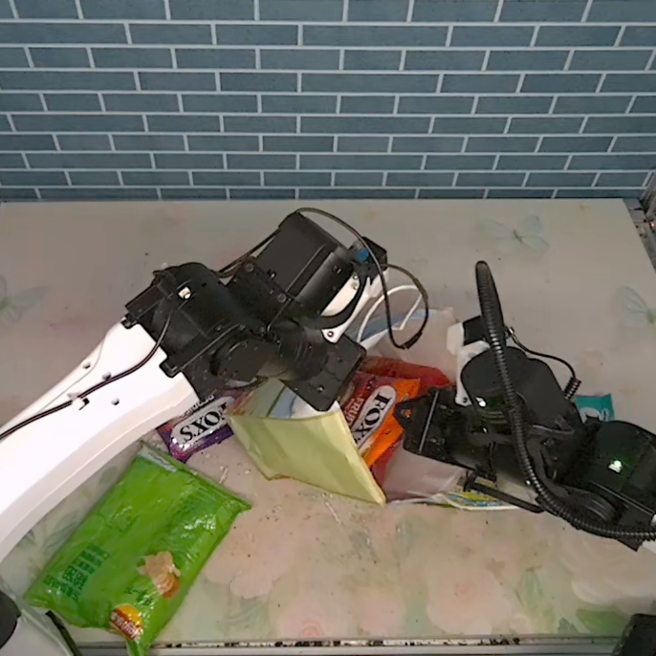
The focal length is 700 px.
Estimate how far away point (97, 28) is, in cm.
101.0
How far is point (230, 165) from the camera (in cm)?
121.7
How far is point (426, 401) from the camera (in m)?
0.662
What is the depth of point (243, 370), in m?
0.485
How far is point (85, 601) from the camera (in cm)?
78.5
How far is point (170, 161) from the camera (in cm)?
121.2
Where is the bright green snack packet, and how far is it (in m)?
(124, 567), 0.804 m
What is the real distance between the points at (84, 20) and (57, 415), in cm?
73.2
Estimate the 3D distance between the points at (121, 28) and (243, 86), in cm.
19.6
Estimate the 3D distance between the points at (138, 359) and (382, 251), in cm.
25.8
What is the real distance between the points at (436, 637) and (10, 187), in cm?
97.7
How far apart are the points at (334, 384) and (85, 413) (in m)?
0.234
